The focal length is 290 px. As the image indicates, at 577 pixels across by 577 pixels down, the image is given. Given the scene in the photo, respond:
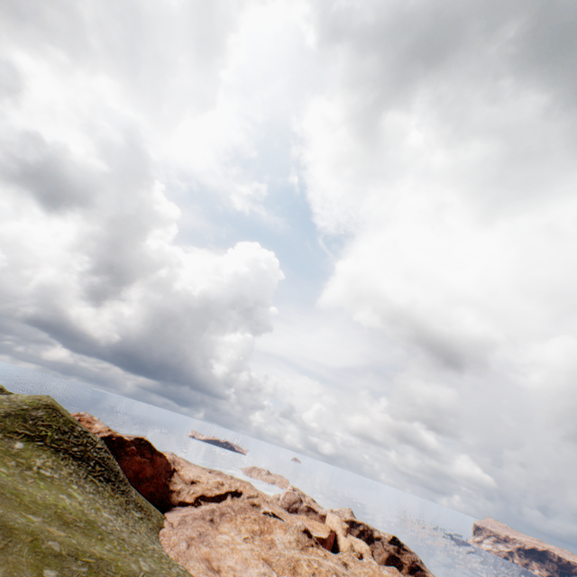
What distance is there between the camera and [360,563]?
53688 mm

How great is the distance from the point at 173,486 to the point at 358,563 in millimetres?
37657

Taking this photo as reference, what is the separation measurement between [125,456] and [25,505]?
32.5 meters

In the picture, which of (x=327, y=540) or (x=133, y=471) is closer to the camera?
(x=133, y=471)

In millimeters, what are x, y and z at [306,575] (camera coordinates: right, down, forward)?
(2284, 35489, 35656)

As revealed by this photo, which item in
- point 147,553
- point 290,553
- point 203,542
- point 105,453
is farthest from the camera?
point 290,553

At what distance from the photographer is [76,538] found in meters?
19.9

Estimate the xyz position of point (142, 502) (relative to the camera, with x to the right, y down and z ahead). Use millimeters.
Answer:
(-19935, 29316, 39500)

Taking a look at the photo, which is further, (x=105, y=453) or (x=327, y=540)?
(x=327, y=540)

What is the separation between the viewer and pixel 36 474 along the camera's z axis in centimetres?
2748

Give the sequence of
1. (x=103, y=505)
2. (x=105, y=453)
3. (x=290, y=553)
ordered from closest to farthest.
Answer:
1. (x=103, y=505)
2. (x=105, y=453)
3. (x=290, y=553)

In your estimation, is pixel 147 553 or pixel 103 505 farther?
pixel 103 505

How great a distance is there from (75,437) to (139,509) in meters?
12.3

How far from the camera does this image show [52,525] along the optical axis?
1984 centimetres

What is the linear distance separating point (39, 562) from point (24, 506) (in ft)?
21.8

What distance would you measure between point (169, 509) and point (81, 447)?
25.7 meters

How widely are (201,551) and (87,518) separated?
50.6ft

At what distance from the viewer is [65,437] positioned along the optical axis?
35.2 meters

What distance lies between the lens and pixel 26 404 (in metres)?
36.2

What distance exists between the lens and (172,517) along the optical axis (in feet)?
137

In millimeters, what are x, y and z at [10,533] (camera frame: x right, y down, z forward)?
(-15576, 13708, 16156)

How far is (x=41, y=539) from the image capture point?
17.3 meters

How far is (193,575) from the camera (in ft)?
91.4
